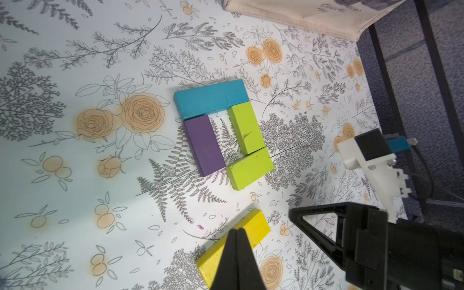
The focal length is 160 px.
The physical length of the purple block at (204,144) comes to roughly 6.0 cm.
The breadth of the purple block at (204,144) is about 3.0 cm.
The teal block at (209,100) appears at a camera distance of 18.9 cm.
